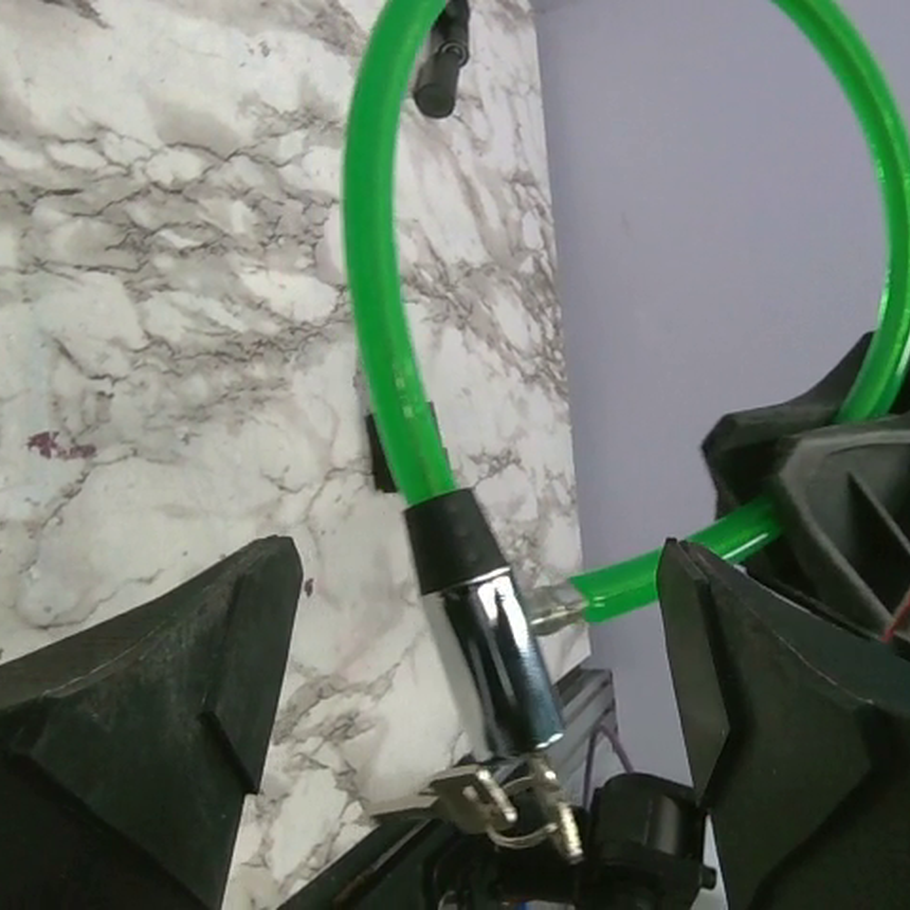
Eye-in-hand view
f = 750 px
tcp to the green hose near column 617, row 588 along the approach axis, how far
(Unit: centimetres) 0.9
